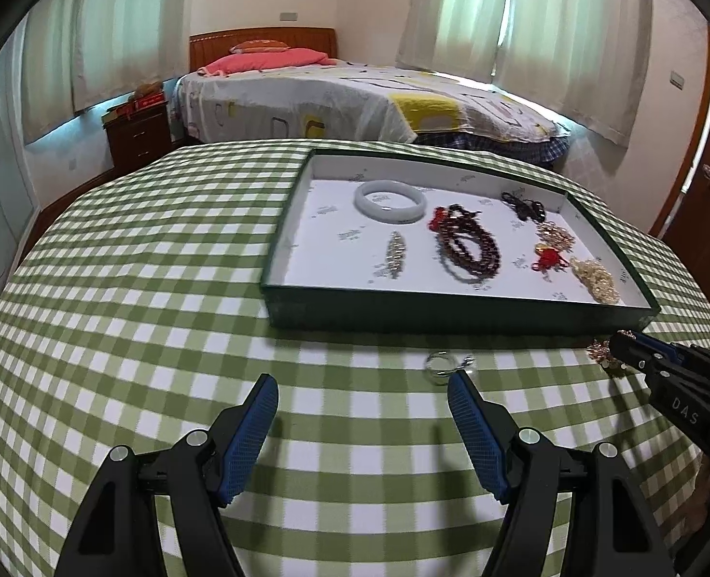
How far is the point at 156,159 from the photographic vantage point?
5.022 feet

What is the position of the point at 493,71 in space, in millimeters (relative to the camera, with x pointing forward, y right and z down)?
(1329, 844, -1375)

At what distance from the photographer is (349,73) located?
88.7cm

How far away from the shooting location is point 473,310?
0.503ft

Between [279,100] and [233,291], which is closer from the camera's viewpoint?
[233,291]

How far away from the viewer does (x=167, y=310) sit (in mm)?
171

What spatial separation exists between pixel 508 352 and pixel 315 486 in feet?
0.45

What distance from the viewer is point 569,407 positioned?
137 millimetres

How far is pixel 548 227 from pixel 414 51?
209.2 cm

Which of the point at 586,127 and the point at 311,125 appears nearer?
the point at 311,125

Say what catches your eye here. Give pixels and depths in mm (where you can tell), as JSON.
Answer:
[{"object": "counter", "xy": [118, 293], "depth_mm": 177}, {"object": "ring", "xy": [449, 363]}]

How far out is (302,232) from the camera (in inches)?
9.22

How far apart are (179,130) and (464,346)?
235.1 centimetres

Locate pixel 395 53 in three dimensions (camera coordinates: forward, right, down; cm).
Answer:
(176.5, 29.2, -185.0)

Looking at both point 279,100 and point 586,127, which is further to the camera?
point 586,127

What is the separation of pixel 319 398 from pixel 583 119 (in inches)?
72.83

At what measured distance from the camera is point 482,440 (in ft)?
0.25

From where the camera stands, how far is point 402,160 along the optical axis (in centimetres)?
29.7
